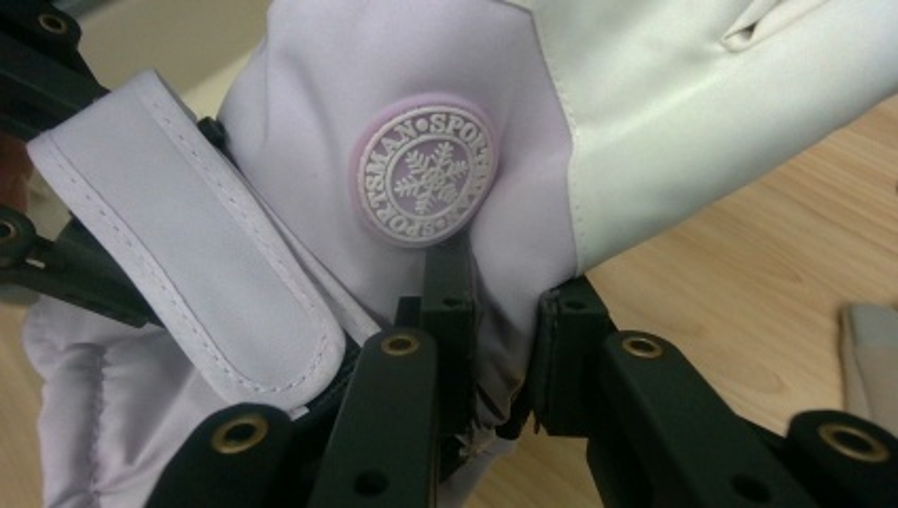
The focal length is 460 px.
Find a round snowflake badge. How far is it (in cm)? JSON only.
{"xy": [424, 176], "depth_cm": 7.7}
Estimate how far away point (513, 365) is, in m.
0.086
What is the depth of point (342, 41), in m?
0.072
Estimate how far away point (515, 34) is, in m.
0.071
